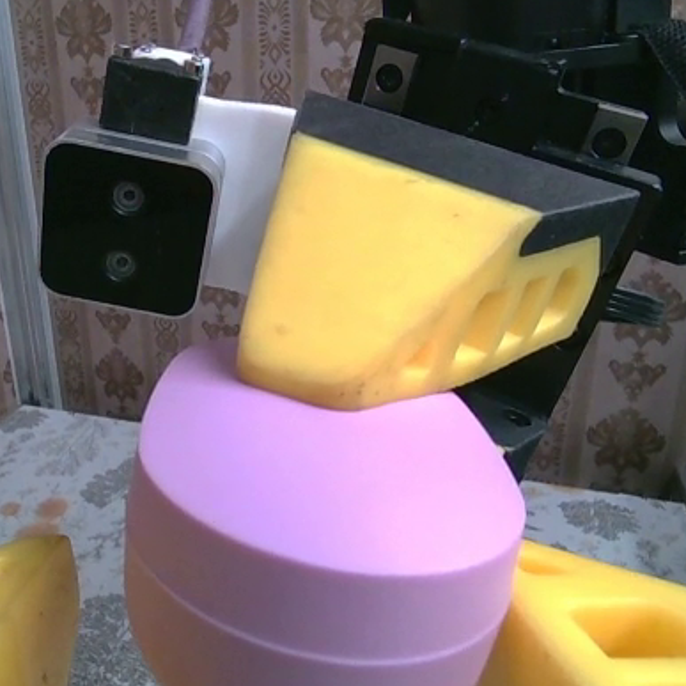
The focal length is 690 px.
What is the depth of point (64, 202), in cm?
16.6
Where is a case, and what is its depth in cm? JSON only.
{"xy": [321, 541], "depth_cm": 6.1}
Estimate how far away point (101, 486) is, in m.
0.67
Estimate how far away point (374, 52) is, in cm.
14.8
